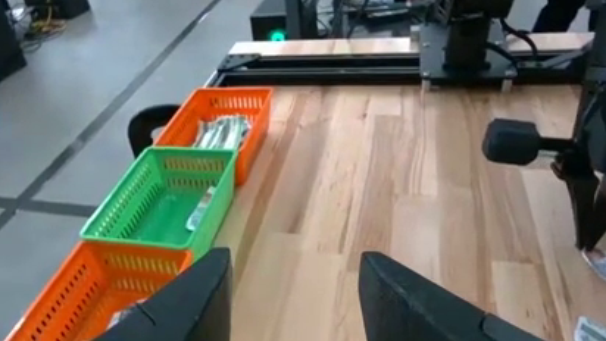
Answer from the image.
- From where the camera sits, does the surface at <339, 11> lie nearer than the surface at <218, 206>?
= no
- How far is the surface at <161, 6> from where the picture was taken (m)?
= 4.12
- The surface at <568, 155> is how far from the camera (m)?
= 0.43
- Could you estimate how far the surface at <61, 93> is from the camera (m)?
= 2.89
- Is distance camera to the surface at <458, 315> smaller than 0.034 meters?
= no
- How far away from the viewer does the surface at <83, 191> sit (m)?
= 2.02
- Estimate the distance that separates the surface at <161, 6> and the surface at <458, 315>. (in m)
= 4.48
